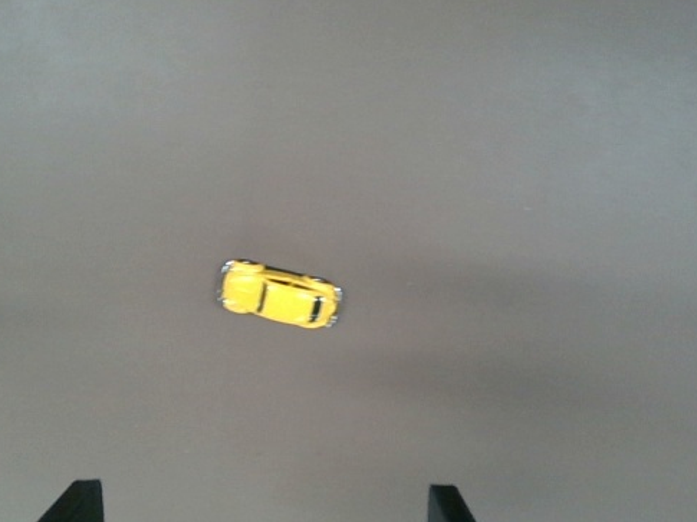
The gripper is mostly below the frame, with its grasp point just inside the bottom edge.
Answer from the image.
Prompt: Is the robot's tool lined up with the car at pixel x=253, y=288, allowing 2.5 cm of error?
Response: no

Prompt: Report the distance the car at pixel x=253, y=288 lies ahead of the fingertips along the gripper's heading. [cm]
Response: 34 cm

